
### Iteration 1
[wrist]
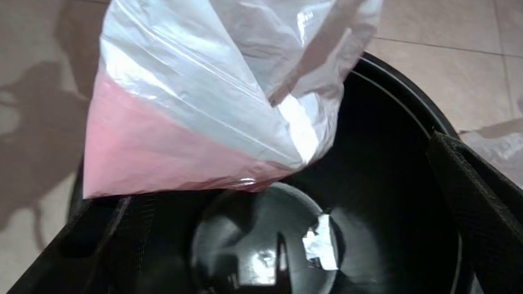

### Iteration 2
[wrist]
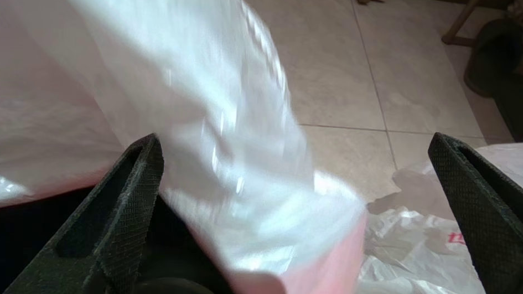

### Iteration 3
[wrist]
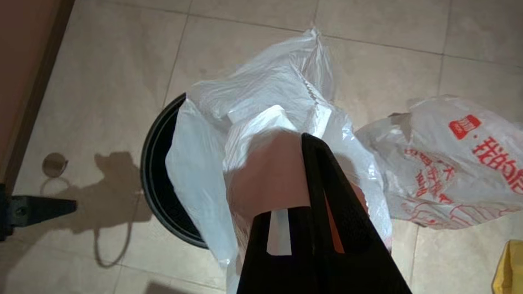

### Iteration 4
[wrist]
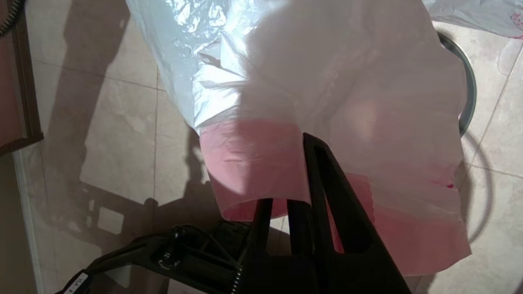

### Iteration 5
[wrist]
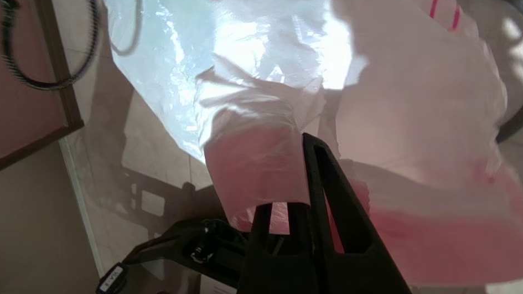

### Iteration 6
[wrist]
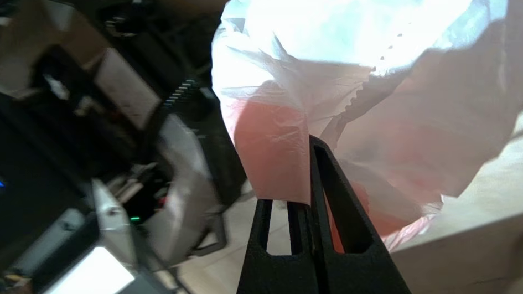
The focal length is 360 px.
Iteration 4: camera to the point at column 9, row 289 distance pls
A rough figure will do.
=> approx. 956 mm
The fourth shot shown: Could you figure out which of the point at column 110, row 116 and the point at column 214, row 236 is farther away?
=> the point at column 110, row 116
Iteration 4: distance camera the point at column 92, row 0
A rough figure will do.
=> approx. 718 mm
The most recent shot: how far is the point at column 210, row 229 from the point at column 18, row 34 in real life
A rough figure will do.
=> approx. 431 mm
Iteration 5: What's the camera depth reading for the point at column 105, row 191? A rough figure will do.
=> approx. 959 mm
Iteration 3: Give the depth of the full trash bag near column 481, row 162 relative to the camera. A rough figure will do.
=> approx. 401 mm
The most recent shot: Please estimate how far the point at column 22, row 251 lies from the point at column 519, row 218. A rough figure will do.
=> approx. 673 mm
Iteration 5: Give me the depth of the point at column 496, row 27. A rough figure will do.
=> approx. 455 mm
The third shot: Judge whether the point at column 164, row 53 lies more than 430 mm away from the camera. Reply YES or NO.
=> YES
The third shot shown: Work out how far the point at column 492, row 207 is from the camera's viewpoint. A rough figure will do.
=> approx. 428 mm
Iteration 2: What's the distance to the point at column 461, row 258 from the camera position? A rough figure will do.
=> approx. 310 mm
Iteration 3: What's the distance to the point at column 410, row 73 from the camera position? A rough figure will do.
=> approx. 771 mm
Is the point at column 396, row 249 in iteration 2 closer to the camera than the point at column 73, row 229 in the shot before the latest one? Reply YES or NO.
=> YES
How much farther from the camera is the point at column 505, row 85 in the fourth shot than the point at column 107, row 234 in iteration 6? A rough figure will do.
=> 137 mm
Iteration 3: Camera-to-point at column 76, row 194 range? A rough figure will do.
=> approx. 848 mm
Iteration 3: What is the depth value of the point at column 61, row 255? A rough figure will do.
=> approx. 812 mm
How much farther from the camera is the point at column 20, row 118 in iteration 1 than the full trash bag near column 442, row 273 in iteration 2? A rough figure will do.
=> 205 mm
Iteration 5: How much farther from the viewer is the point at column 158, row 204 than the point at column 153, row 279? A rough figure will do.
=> approx. 295 mm
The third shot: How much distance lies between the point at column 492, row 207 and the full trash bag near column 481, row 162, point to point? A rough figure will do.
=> approx. 71 mm
